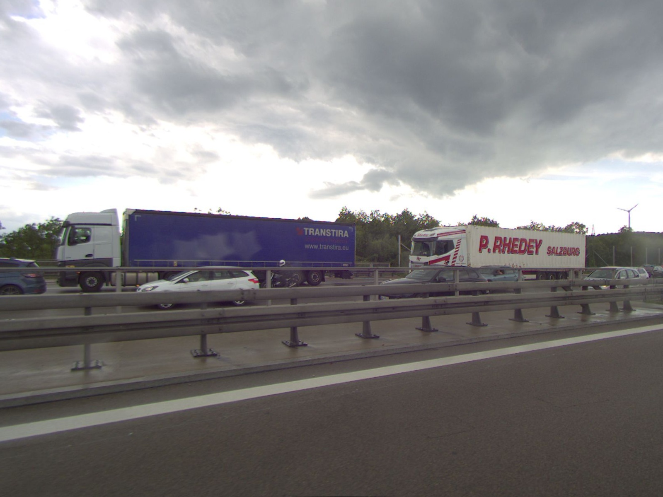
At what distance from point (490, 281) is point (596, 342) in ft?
7.13

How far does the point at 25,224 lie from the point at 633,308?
242ft

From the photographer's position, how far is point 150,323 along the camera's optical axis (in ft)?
16.3

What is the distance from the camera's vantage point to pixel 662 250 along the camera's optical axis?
51472 mm

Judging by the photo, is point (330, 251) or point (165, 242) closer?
point (165, 242)

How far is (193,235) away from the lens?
22236 millimetres

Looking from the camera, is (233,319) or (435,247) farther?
(435,247)

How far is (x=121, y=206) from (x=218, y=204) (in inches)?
1800

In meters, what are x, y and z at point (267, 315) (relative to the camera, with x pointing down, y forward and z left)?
(0.91, 5.76, 0.90)

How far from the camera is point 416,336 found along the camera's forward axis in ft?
22.0

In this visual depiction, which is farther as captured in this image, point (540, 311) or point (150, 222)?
point (150, 222)

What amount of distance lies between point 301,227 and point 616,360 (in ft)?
68.6

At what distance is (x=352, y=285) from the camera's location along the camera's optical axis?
21.7 feet

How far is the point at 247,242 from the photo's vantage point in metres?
23.8

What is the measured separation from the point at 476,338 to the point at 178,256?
1835cm

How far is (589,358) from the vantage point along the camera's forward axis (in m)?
5.62

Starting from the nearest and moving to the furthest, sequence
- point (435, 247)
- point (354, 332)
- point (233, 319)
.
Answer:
point (233, 319) → point (354, 332) → point (435, 247)

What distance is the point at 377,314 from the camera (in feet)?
21.8

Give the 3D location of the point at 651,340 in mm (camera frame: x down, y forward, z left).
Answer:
(1516, 6790, -5474)

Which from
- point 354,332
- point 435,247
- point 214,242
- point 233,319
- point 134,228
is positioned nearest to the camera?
point 233,319

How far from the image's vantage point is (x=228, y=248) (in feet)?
75.8

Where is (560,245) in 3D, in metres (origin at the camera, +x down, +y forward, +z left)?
(-0.24, 31.50, -18.02)

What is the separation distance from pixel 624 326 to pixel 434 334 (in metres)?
4.42
